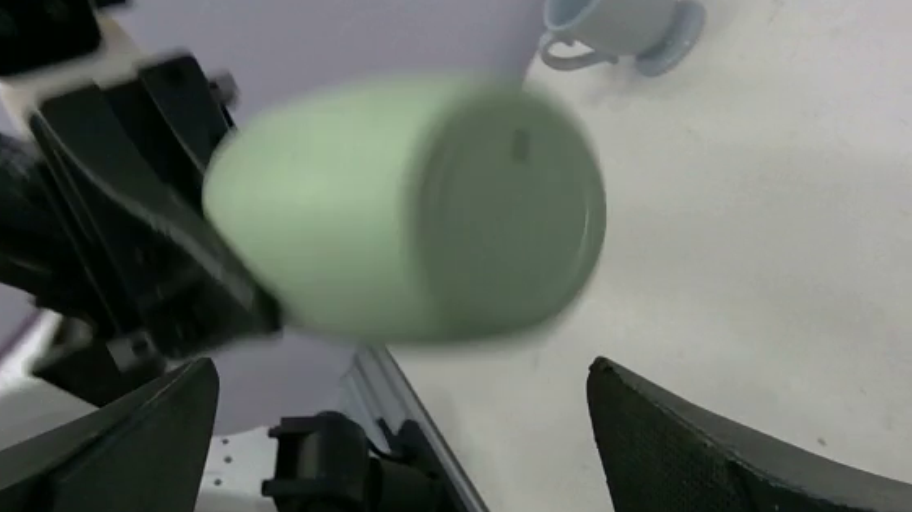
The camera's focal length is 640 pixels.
Q1. The direction from the green mug seen at (408, 208) to the light blue mug seen at (610, 4) in the image: down or up?
A1. Up

Q2. if the gripper shifts left, is it moving away from the light blue mug seen at (610, 4)?
A2. Yes

Q3. Moving the green mug seen at (408, 208) toward the light blue mug seen at (610, 4): is that a move to the left or to the right in this view?
A3. Right

Q4. Would the fingertips move past the light blue mug seen at (610, 4) with the gripper advancing 160 millimeters?
A4. No

Q5. What depth direction, closer to the camera or farther from it, takes the green mug seen at (408, 208) to the light blue mug seen at (610, 4)?
A5. Farther

